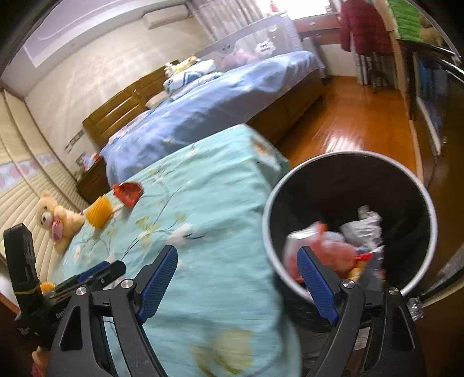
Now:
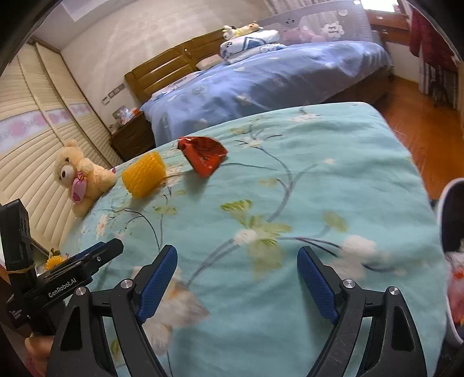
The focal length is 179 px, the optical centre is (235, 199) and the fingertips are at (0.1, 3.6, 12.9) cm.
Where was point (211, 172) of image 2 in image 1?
[134, 204]
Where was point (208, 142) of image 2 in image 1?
[131, 185]
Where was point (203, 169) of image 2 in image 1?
[129, 203]
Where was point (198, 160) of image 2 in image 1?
[125, 198]
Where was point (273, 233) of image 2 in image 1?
[153, 230]
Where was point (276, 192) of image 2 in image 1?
[159, 208]
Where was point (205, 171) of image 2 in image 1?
[130, 204]
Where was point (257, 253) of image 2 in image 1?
[143, 241]
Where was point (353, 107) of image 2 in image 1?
[227, 132]
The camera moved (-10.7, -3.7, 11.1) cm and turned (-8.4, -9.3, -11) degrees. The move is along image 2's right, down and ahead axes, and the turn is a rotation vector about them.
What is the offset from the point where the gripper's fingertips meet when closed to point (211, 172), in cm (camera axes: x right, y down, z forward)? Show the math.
Same point in image 1: (134, 204)
Lens distortion: too large to triangulate
Estimated depth ≈ 21.8 cm
Right of the camera = (x − centre x) × depth / focal length = (211 − 235) × 21.8 / 179 = -2.9 cm
Down from the camera = (y − centre y) × depth / focal length = (172 − 199) × 21.8 / 179 = -3.3 cm
From the fingertips = (right, down, depth) − fingertips = (-2.9, -3.3, 21.8) − (0.1, 3.6, 12.9) = (-3.0, -6.9, 8.9) cm
If I closed now, would that point be between the fingertips? no
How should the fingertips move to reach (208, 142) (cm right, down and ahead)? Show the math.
Same point in image 1: (131, 185)
Lens distortion: too large to triangulate
Estimated depth ≈ 21.8 cm
Right of the camera ≈ -3.4 cm
Down from the camera ≈ -7.3 cm
From the fingertips = (right, down, depth) − fingertips = (-3.4, -7.3, 21.8) − (0.1, 3.6, 12.9) = (-3.5, -10.9, 8.9) cm
If I closed now, would that point be between the fingertips? no
